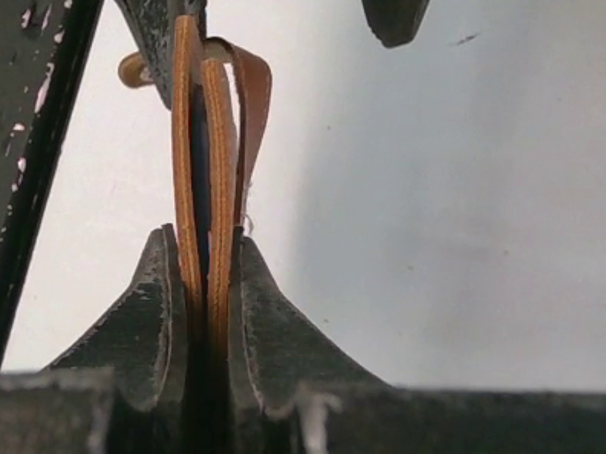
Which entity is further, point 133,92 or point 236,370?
point 133,92

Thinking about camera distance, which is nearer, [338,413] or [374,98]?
[338,413]

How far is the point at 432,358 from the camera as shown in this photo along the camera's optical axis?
0.953 ft

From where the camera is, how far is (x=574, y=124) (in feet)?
0.99

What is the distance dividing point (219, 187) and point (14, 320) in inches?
8.43

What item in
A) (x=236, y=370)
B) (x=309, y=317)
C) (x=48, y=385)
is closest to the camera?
(x=48, y=385)

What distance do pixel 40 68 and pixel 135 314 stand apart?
0.23 meters

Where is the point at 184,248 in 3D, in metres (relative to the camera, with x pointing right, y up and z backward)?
(-0.020, -0.003, -0.108)

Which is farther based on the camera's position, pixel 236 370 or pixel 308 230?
pixel 308 230

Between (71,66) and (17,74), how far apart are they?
0.083 feet

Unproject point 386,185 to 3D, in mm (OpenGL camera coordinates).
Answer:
(35, 19, -296)

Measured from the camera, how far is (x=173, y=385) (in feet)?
0.24

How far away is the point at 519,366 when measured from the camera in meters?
0.29

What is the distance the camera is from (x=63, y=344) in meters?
0.28

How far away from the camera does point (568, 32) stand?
0.31 meters

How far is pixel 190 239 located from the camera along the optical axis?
0.11 meters

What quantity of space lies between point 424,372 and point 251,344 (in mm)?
215

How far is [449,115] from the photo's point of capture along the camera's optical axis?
301mm

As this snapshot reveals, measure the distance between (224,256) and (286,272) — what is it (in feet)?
0.60

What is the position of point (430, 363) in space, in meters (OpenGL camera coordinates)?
(0.052, -0.056, -0.290)

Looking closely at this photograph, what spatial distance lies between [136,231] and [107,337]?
0.682 ft

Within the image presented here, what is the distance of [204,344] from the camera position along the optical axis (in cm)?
9.2

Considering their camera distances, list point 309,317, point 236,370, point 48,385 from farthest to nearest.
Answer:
point 309,317, point 236,370, point 48,385
